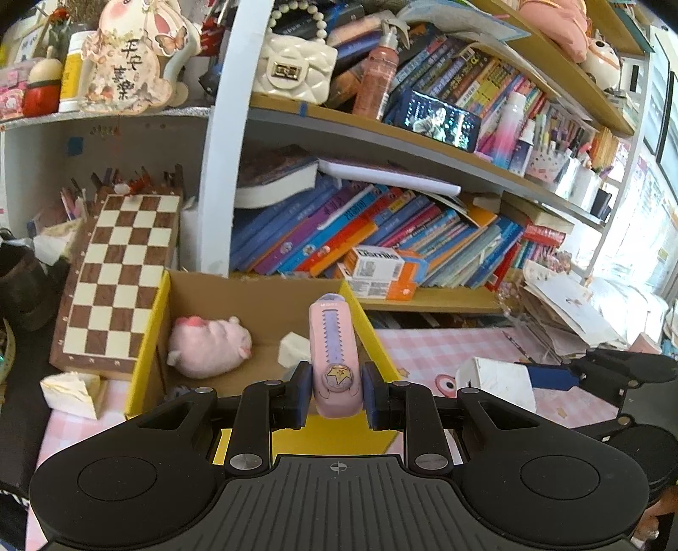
Question: What depth would a depth sensor at the camera report for the spot at (293, 226)? Use mm.
Answer: 509

Question: What depth would a depth sensor at the camera report for the spot at (453, 160)? Use mm.
Answer: 554

Question: What depth would a depth sensor at the camera report for the spot at (318, 243)? Use mm.
Answer: 535

Question: What depth would a depth sensor at the camera report for the spot at (293, 402)? Use mm.
Answer: 100

Question: What depth would a depth sensor at the camera report for the spot at (405, 399)? Use mm.
Answer: 98

Question: What depth would a depth sensor at the camera report for the spot at (411, 276)? Use mm.
Answer: 559

